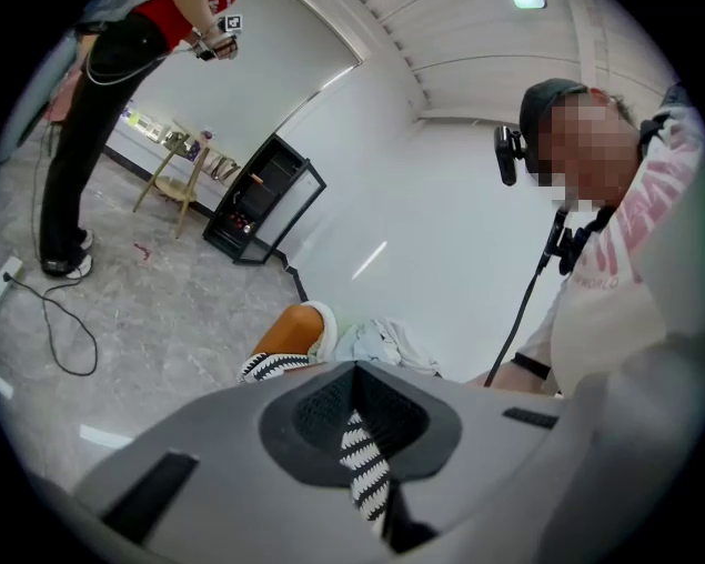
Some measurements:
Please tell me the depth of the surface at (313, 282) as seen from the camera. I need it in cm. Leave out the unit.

168.9

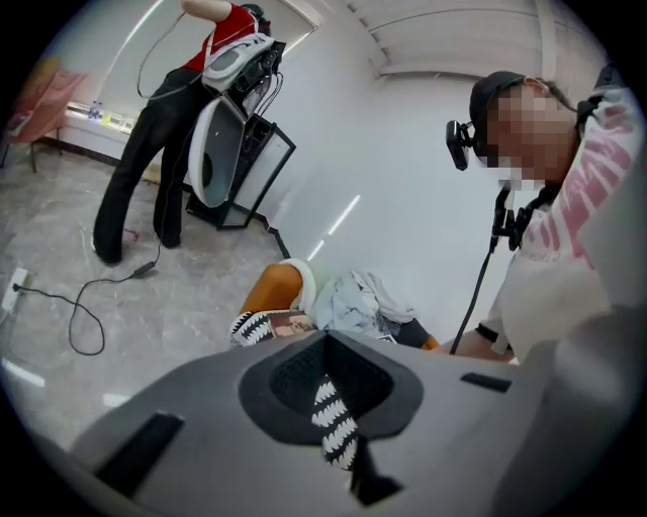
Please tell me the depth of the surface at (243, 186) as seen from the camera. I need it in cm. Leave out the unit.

123.2

